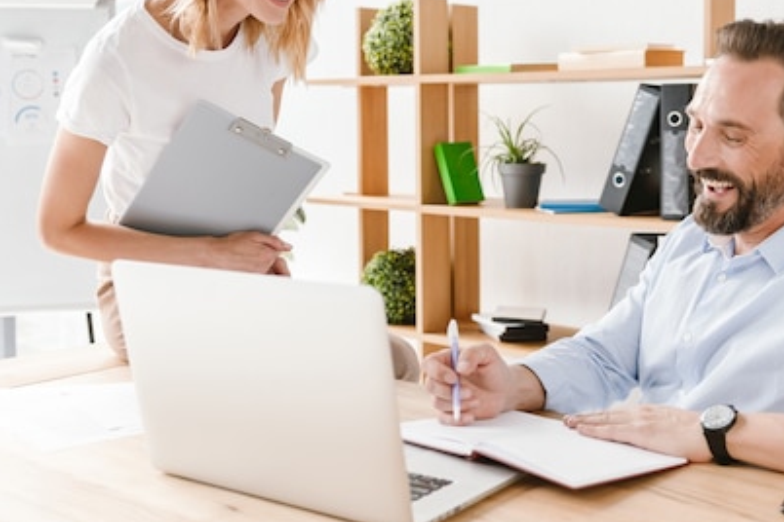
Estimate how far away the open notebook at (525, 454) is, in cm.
128.9
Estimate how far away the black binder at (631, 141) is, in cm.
279.3
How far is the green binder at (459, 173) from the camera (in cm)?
315.0
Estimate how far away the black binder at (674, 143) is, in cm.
268.9
